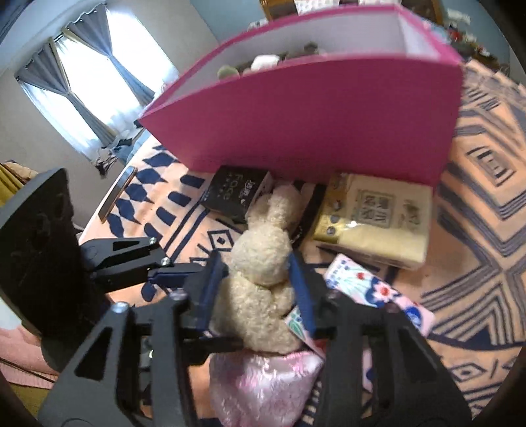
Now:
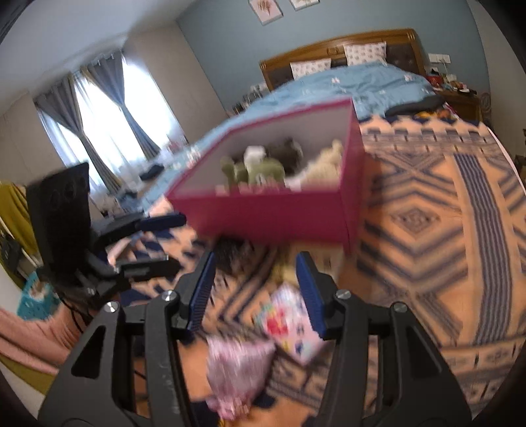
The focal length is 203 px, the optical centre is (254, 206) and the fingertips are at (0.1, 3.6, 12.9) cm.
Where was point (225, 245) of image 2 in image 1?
[230, 179]
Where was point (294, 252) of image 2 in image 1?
[353, 193]
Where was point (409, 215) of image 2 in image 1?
[486, 159]
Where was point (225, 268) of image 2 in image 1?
[230, 213]
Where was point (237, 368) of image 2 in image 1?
[258, 400]
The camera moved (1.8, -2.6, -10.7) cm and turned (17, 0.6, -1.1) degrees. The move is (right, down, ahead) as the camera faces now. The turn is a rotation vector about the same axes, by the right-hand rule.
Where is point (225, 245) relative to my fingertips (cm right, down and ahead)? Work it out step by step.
Same point in image 1: (230, 179)
Lens distortion: small
Without the rotation = (230, 179) rotated by (-17, -0.6, 1.1) degrees = (228, 239)
Shift in y = 239 − 245 = -6 px, too small to triangulate
Depth ≈ 29.6 cm
Right of the camera ≈ -4.4 cm
Down from the camera ≈ 5.8 cm
Offset = (right, down, depth) − fingertips = (-4.4, 5.8, 29.6) − (0.1, 3.6, 12.9) = (-4.5, 2.2, 16.7) cm
Between the fingers? no
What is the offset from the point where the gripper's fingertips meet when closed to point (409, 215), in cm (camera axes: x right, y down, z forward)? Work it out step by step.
Same point in image 1: (486, 159)
Lens distortion: too large to triangulate
Depth ≈ 20.3 cm
Right of the camera ≈ 19.7 cm
Down from the camera ≈ 1.1 cm
Offset = (right, down, depth) − fingertips = (19.7, 1.1, 20.3) − (0.1, 3.6, 12.9) = (19.6, -2.5, 7.4) cm
Between the fingers? no
